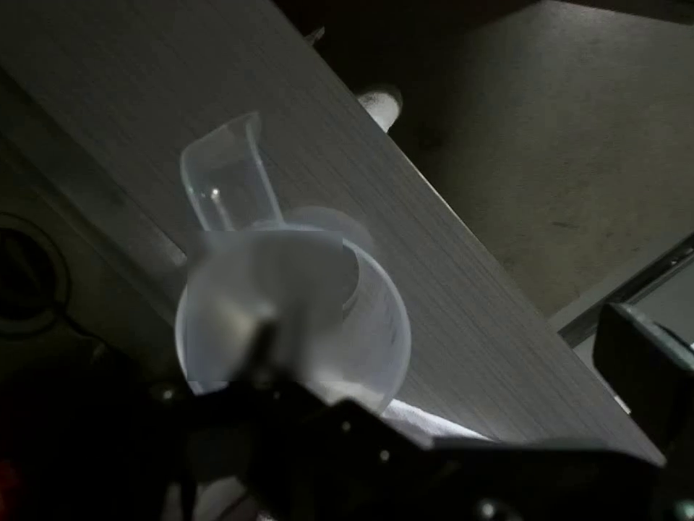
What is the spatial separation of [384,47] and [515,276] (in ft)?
1.917

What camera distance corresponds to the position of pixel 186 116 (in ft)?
0.826

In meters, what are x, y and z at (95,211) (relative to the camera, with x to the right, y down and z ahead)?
(-0.126, -0.024, 0.266)

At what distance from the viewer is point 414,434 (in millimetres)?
275

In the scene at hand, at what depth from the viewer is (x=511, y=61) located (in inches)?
43.54

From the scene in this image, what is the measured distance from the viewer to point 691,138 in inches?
44.19

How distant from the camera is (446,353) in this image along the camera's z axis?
0.899 ft

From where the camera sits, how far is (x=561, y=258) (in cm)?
120.7

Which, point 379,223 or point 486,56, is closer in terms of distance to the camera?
point 379,223

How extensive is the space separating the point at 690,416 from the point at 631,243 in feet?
4.057

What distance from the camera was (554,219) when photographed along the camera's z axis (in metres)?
1.184

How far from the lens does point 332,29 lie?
3.632 ft

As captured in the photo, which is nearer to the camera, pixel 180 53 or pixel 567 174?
pixel 180 53

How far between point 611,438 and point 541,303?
100.7 centimetres

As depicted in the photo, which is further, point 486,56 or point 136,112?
point 486,56

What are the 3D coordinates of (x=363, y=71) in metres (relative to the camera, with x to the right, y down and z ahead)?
(0.036, -0.399, 1.125)

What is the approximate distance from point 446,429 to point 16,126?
0.855 ft

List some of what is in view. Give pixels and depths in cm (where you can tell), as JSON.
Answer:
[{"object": "jar", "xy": [382, 325]}, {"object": "sink", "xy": [6, 274], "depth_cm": 47.7}]
